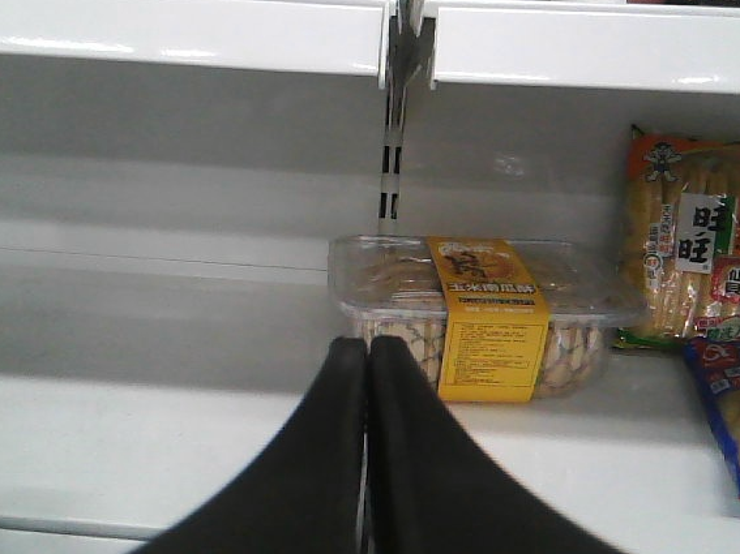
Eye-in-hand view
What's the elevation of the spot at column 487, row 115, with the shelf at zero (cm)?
19.0 centimeters
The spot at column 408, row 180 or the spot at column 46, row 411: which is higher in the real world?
The spot at column 408, row 180
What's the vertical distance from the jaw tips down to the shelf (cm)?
22.9 centimeters
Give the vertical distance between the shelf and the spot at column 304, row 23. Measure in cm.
28.4 centimeters
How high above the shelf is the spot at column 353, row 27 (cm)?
28.4 centimeters
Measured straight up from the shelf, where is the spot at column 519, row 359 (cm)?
5.0 centimeters
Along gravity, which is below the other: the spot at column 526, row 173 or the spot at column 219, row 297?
The spot at column 219, row 297
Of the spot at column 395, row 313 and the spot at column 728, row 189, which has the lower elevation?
The spot at column 395, row 313
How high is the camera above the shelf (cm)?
29.8 centimeters
